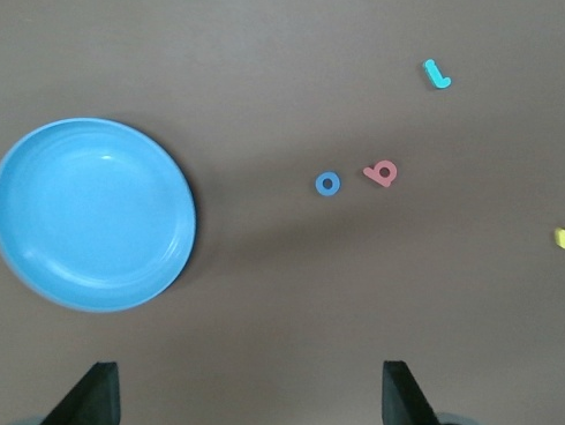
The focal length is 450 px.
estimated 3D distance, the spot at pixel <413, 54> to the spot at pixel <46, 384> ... 533 mm.
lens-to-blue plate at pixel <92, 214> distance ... 454 mm.
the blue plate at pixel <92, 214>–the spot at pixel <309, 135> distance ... 235 mm.
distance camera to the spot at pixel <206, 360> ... 509 mm.
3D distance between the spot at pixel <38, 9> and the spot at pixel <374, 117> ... 335 mm.
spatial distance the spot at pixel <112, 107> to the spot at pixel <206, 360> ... 292 mm.
